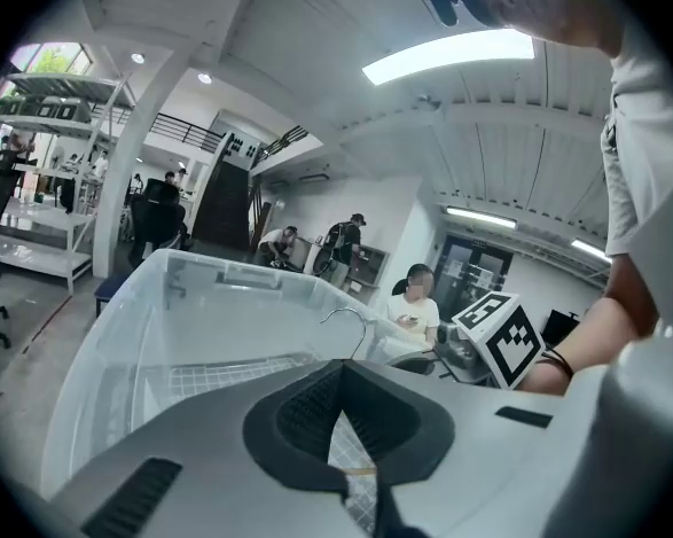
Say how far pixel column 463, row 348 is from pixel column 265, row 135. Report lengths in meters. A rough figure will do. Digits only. 10.0
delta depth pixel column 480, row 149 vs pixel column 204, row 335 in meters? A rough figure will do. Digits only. 1.1
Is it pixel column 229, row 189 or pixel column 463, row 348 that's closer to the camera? pixel column 463, row 348
